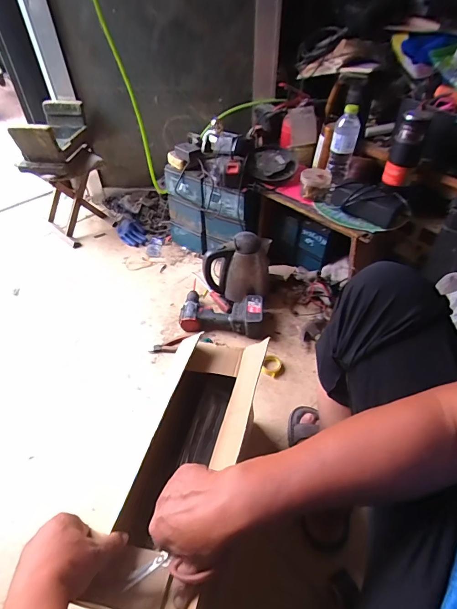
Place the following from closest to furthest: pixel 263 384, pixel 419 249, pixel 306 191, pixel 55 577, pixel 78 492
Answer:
1. pixel 55 577
2. pixel 78 492
3. pixel 263 384
4. pixel 306 191
5. pixel 419 249

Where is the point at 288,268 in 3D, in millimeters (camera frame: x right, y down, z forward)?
(200, -121, 1192)

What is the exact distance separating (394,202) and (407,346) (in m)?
0.612

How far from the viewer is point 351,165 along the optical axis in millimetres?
1091

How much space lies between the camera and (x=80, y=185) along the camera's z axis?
1.334 meters

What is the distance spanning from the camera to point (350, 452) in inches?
13.65

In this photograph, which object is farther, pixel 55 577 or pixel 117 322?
pixel 117 322

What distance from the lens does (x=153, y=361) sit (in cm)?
101.2

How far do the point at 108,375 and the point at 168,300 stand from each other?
12.51 inches

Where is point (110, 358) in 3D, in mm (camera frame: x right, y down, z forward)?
(-334, 151, 1009)

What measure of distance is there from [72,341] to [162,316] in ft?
0.904

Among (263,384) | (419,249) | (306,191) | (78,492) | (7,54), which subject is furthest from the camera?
(7,54)

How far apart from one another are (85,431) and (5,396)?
0.256 metres

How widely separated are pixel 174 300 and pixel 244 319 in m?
0.274

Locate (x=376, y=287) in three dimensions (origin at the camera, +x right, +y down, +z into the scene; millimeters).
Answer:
(188, -22, 453)

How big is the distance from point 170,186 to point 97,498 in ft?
3.145

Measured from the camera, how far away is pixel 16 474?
81.0cm

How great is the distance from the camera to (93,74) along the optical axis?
123.9 cm

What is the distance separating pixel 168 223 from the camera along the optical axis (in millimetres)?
1395

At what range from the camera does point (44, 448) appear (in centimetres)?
85.1

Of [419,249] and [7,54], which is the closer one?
[419,249]

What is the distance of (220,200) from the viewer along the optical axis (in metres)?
1.138

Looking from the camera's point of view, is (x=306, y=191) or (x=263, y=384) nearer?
(x=263, y=384)
